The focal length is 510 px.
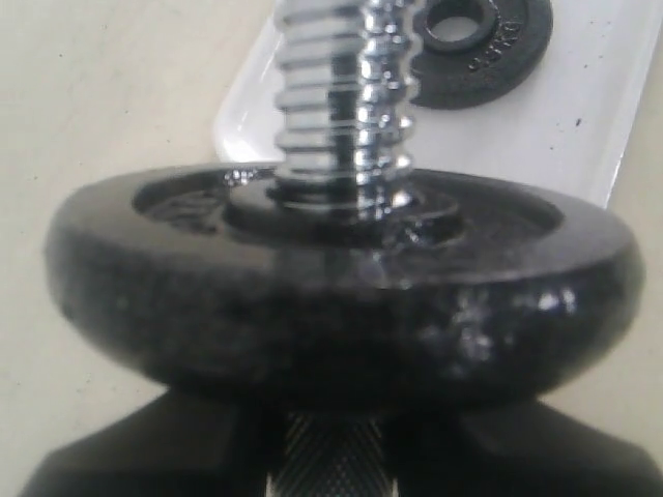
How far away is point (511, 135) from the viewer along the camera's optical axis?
255 mm

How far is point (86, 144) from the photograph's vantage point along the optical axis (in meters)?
0.330

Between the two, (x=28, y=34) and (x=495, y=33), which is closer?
(x=495, y=33)

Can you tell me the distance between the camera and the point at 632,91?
25.2cm

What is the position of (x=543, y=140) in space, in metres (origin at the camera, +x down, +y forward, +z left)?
(-0.042, 0.251, -0.105)

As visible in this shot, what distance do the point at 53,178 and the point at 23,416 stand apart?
0.143 m

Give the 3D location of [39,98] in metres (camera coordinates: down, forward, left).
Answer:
(-0.088, 0.360, 0.202)

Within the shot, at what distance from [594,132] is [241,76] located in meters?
0.200

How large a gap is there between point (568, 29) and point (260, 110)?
0.173 meters

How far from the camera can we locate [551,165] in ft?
0.806

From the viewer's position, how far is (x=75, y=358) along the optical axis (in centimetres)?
27.9

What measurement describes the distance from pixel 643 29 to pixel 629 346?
16.4 cm

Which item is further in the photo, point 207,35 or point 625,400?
point 207,35

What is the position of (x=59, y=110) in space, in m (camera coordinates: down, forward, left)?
(-0.078, 0.350, 0.183)

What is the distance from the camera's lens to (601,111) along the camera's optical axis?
0.823 feet

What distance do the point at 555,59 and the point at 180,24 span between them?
23.7 centimetres

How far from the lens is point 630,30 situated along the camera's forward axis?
0.863ft

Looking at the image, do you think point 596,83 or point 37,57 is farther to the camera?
point 37,57

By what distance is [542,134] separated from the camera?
252 mm

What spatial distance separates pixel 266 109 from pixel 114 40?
0.463ft

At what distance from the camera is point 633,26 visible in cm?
26.3
